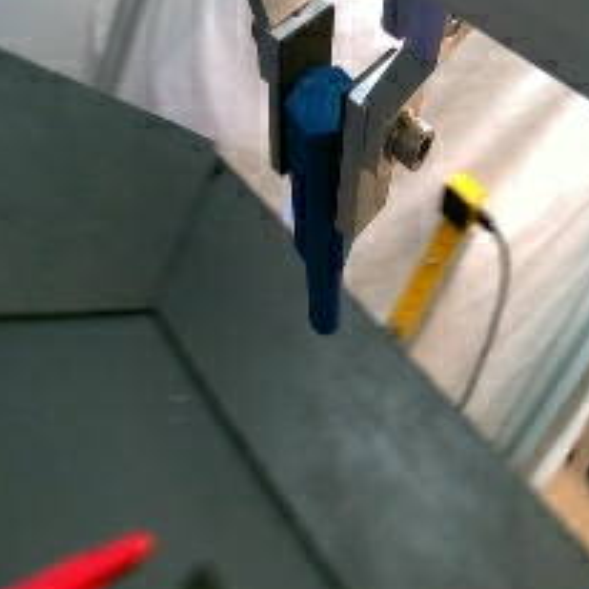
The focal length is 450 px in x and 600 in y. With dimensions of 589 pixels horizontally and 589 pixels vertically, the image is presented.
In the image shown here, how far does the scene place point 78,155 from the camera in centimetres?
51.1

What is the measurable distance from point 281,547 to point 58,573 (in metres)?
0.217

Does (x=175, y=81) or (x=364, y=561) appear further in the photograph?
(x=175, y=81)

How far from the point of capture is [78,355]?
18.59 inches

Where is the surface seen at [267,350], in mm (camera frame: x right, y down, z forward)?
(-34, 52, 565)

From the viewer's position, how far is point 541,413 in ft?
1.721

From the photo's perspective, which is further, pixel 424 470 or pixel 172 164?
pixel 172 164

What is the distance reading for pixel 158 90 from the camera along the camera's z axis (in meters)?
0.840

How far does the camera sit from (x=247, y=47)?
75.8 centimetres

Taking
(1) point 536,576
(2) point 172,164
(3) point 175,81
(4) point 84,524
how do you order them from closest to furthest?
(4) point 84,524 < (1) point 536,576 < (2) point 172,164 < (3) point 175,81

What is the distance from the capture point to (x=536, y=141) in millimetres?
558

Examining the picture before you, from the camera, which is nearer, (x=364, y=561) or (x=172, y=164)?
(x=364, y=561)

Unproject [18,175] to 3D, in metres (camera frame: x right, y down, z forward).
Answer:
(-0.285, -0.092, 0.456)

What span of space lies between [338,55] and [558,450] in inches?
19.97

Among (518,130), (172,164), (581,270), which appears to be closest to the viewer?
(581,270)

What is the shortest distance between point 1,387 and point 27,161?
18.1 centimetres

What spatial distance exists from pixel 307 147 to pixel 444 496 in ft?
1.405

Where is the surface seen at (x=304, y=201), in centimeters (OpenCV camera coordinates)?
(0.3, -2.3, 14.7)

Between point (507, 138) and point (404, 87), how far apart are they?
0.547 meters

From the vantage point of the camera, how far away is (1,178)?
17.42 inches

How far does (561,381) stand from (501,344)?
0.078m

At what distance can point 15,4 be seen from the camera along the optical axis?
85.1 cm

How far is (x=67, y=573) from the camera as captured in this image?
0.299 meters
